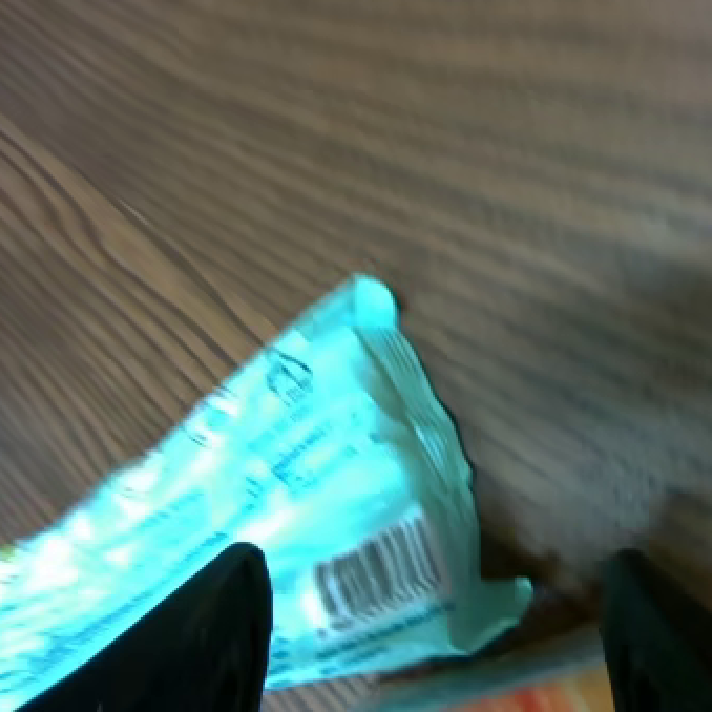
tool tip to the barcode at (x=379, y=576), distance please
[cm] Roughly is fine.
Around 4 centimeters, I'd say.

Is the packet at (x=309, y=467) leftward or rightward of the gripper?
Hmm, left.

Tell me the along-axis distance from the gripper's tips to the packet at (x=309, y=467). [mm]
41 millimeters more.

